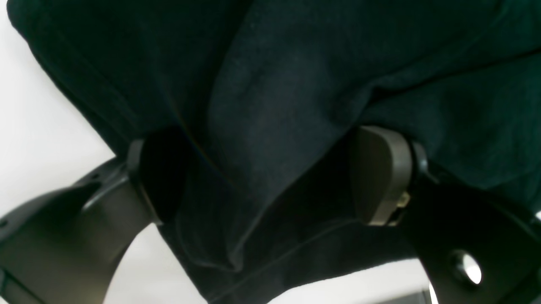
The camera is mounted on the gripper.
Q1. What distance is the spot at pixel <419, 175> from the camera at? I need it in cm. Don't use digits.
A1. seven centimetres

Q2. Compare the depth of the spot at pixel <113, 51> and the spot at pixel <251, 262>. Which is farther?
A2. the spot at pixel <251, 262>

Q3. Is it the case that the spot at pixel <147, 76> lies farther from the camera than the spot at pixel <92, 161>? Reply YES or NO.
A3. NO

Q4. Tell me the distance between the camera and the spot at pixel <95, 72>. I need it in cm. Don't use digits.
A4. nine centimetres

